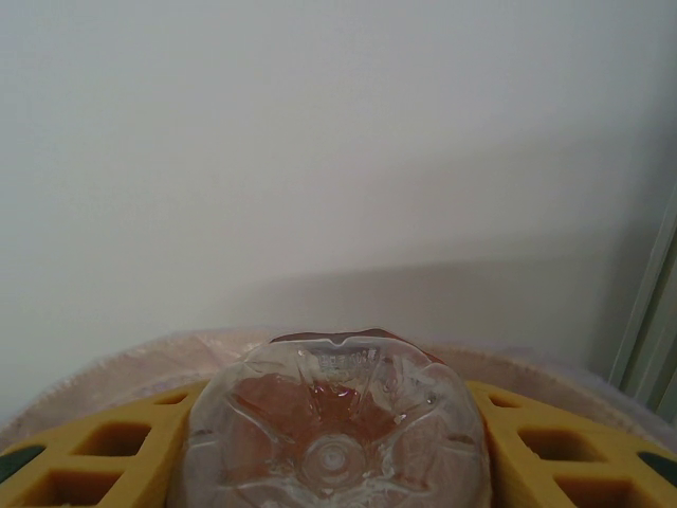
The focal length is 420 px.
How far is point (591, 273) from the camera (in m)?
0.34
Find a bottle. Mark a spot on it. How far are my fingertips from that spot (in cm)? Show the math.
Where the fingertips would meet: at (339, 401), depth ≈ 9.4 cm
Bottle: at (344, 420), depth ≈ 7.1 cm
Ahead = object depth − fingertip depth = 7.1 − 9.4 = -2.3 cm
Right of the fingertips ≈ 0.1 cm
Down from the fingertips ≈ -0.5 cm
Distance = √(ahead² + right² + down²) = √((-2.3)² + 0.1² + (-0.5)²) = 2.4 cm
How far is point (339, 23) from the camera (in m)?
0.25
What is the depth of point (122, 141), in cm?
30.6
